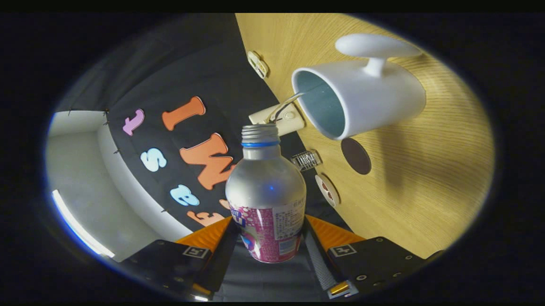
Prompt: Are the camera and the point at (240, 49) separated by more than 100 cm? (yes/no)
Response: no

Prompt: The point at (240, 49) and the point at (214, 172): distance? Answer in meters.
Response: 0.901 m

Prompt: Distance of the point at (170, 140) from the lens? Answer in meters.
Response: 0.832 m

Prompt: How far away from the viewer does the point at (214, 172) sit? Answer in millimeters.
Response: 963 mm

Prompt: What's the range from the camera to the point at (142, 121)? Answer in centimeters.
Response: 74.2 cm

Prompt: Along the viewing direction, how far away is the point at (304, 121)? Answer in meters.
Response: 0.534 m

